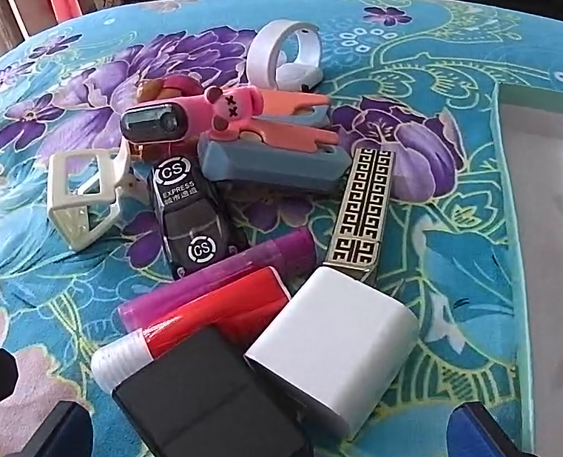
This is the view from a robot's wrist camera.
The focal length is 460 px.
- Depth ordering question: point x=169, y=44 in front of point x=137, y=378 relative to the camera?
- No
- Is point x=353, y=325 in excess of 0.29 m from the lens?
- No
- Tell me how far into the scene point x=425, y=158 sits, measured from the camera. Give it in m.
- About 0.236 m
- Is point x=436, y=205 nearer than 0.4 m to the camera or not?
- Yes
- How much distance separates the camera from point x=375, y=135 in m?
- About 0.255 m
